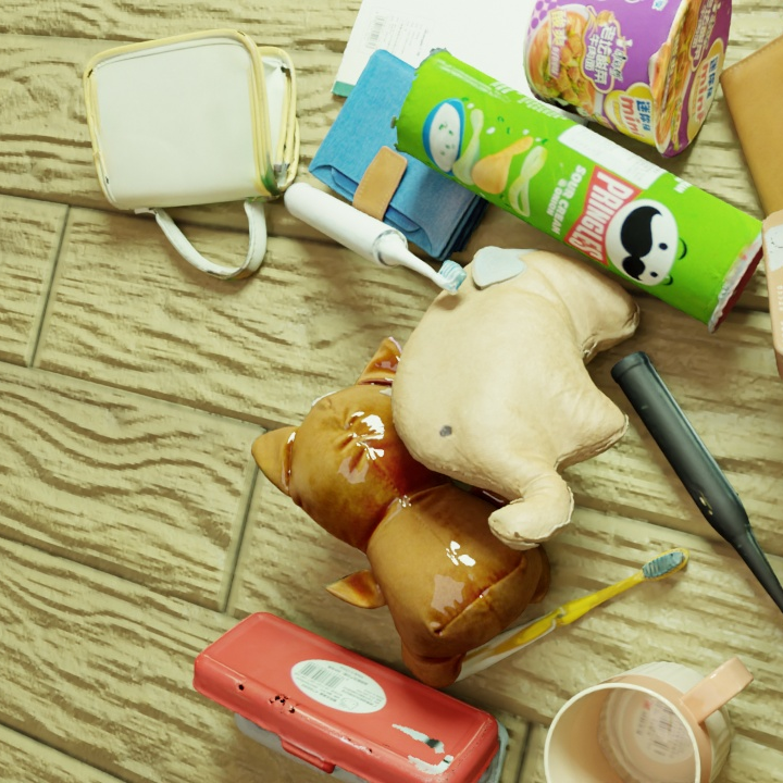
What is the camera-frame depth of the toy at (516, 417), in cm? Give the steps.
Edge pixels: (630, 298), (489, 527)
Physical size parallel to the image plane ≈ 15.5 cm
Size in pixels = √((630 - 489)² + (527 - 298)²) = 269 px
Focal length ≈ 1000 px
Distance from the camera = focal length × physical size / size in pixels = 1000 × 15.5 / 269 = 57.6 cm
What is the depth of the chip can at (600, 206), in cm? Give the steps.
Edge pixels: (410, 91), (748, 281)
Physical size parallel to the image plane ≈ 23.6 cm
Size in pixels = √((748 - 410)² + (281 - 91)²) = 388 px
Distance from the camera = focal length × physical size / size in pixels = 1000 × 23.6 / 388 = 60.8 cm
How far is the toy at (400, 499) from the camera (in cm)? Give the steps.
Edge pixels: (318, 399), (488, 642)
Physical size parallel to the image plane ≈ 18.7 cm
Size in pixels = √((488 - 318)² + (642 - 399)²) = 297 px
Distance from the camera = focal length × physical size / size in pixels = 1000 × 18.7 / 297 = 63.0 cm
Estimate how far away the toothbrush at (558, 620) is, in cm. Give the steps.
Edge pixels: (460, 668), (689, 552)
Physical size parallel to the image plane ≈ 16.2 cm
Size in pixels = √((689 - 460)² + (668 - 552)²) = 257 px
Distance from the camera = focal length × physical size / size in pixels = 1000 × 16.2 / 257 = 63.0 cm
